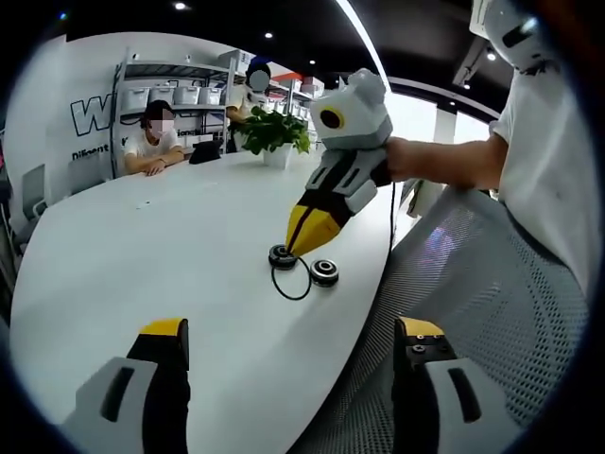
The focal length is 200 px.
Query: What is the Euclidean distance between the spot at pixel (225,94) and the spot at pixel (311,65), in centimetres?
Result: about 304.9 centimetres
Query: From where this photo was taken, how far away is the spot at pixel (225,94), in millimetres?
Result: about 2116 millimetres
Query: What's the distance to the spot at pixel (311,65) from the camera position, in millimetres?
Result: about 3714 millimetres
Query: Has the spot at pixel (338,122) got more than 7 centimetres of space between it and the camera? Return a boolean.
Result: true
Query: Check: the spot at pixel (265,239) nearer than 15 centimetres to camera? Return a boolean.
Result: false
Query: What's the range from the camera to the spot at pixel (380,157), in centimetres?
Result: about 16.9 centimetres
